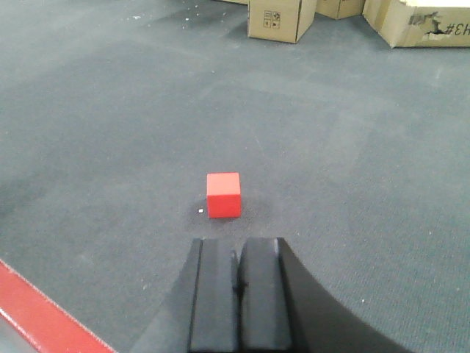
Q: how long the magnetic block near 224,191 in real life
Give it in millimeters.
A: 47 mm or so.
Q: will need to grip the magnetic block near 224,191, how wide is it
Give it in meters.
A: Looks like 0.034 m.
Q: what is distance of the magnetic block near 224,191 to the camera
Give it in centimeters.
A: 37.4 cm, roughly.
